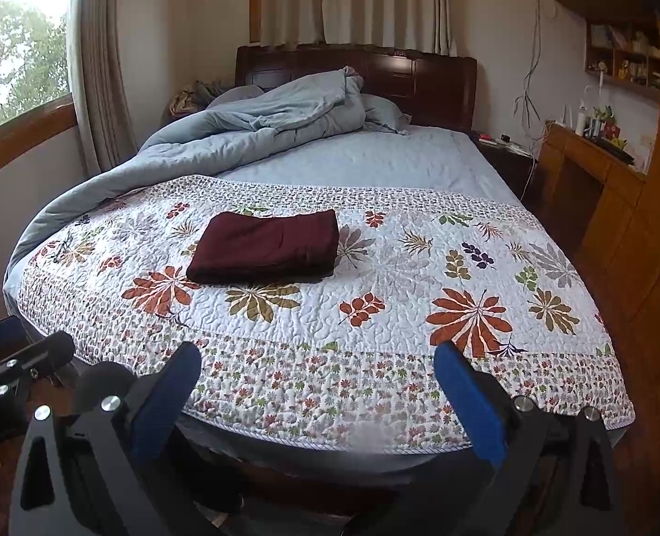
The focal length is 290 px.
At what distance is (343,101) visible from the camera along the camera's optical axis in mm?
1329

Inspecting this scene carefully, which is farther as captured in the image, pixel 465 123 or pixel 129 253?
pixel 465 123

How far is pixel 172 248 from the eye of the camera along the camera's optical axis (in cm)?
63.9

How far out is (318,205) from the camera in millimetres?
826

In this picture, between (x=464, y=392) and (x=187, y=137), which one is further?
(x=187, y=137)

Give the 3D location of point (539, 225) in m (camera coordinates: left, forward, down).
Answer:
(-0.687, 0.751, -0.136)

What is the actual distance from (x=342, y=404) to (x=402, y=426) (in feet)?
0.301

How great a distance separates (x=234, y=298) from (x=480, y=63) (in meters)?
2.184

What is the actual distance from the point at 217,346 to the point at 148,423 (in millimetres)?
408

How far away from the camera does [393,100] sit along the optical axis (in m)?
1.683

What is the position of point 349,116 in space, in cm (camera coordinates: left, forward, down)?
(-10.6, 133.3, -78.1)

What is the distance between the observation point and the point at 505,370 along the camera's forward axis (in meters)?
0.391

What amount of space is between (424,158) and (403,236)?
67.9 centimetres

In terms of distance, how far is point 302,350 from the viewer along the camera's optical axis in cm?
44.1

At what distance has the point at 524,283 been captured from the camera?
21.24 inches

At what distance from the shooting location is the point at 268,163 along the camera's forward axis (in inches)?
44.11

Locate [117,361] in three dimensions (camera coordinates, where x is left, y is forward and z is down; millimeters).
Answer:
(381, 393, 170)

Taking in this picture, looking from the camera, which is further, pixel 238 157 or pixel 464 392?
pixel 238 157

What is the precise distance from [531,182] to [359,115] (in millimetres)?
1337

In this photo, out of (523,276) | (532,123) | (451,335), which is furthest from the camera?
(532,123)

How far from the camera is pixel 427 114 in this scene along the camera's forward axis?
1.675 meters

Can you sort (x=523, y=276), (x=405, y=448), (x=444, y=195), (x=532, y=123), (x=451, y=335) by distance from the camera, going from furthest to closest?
(x=532, y=123)
(x=444, y=195)
(x=523, y=276)
(x=451, y=335)
(x=405, y=448)

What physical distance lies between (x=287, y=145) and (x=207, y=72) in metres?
1.488
